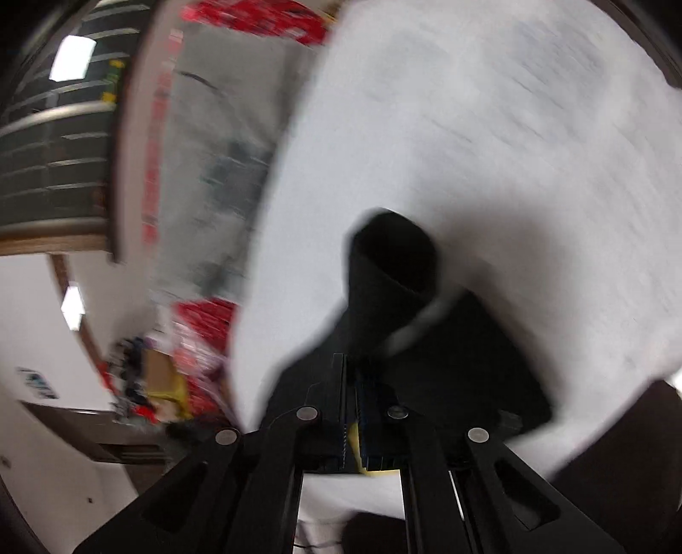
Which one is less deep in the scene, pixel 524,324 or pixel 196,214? Pixel 524,324 is closer to the camera.
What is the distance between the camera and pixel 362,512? The depth is 254 millimetres.
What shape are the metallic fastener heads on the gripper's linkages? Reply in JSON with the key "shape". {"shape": "round"}
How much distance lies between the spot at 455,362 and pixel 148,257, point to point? Around 1074 millimetres.
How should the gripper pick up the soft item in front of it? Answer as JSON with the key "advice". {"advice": "Pinch a raised fold of the fabric gently, then lift slowly so it doesn't slip or snag."}
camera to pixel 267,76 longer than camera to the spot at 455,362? Yes
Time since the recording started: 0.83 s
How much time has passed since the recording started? 0.83 s have passed since the recording started.
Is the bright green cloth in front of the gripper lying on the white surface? Yes, but the cloth is black.
